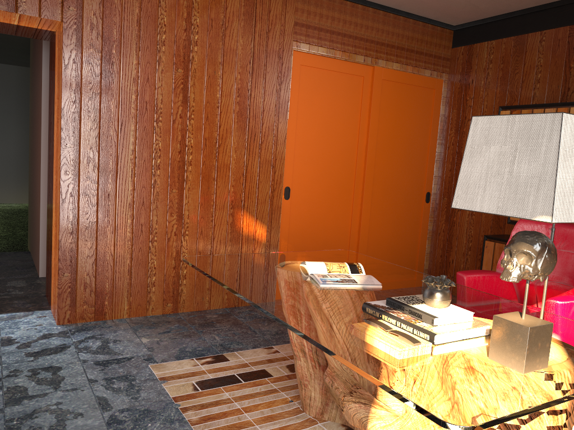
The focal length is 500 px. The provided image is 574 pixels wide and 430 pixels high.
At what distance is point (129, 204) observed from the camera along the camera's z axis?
3.44m

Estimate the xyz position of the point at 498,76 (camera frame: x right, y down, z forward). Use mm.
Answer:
(1854, -1219, 4367)

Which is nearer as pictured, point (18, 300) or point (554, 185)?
point (554, 185)

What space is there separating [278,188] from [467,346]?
101 inches

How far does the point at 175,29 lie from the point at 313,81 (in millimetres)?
1218

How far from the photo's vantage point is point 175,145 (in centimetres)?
355

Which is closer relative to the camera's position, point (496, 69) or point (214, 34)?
point (214, 34)

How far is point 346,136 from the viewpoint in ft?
14.3

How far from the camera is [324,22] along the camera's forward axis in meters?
4.04

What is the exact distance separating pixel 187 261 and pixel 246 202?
1348 mm

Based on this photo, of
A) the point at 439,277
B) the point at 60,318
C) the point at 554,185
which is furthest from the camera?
the point at 60,318

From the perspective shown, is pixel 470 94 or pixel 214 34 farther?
pixel 470 94

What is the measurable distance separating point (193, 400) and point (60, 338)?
115 centimetres

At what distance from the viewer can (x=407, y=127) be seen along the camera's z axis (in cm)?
468

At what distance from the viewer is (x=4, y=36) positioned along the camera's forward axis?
6714 mm

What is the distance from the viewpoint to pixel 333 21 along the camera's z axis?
161 inches

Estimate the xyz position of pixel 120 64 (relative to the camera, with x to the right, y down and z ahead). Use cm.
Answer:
(-110, -100, 329)

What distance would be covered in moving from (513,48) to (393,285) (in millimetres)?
2914

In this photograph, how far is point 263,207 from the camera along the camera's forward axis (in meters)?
3.97

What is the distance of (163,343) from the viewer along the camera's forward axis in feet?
10.2

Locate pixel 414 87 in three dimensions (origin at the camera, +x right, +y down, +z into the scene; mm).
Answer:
(1194, -1194, 4656)

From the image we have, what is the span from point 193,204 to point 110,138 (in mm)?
742

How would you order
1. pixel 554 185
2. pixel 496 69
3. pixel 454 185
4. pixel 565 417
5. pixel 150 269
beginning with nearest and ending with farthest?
pixel 554 185, pixel 565 417, pixel 150 269, pixel 496 69, pixel 454 185
